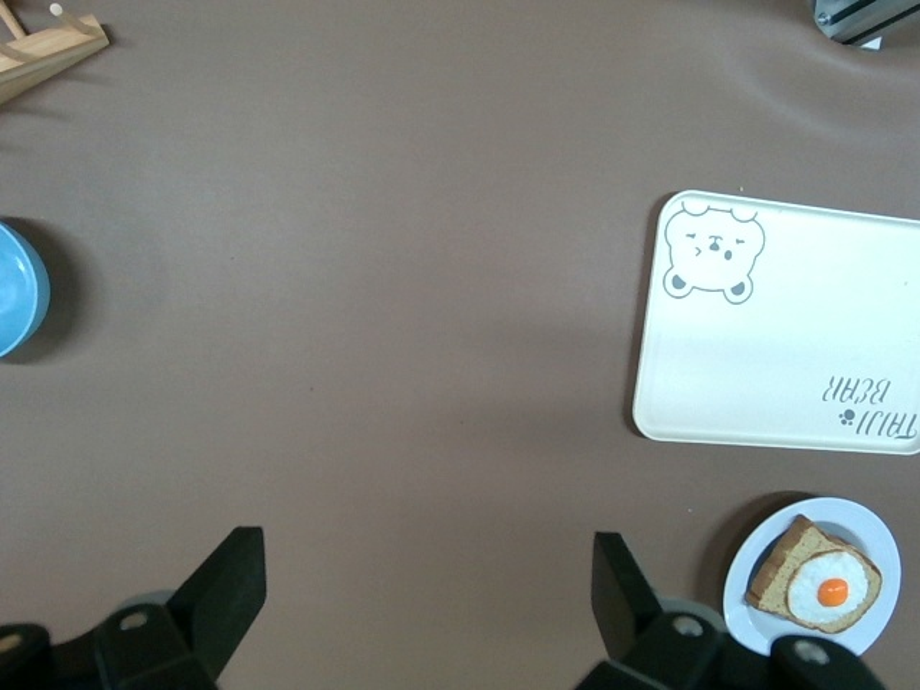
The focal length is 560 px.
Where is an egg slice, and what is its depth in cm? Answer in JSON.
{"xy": [828, 585], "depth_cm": 60.9}
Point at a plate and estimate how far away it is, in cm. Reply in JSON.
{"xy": [781, 334], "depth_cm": 61.4}
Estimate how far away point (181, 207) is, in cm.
52.1
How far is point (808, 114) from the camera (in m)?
0.588
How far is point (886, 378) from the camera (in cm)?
63.8
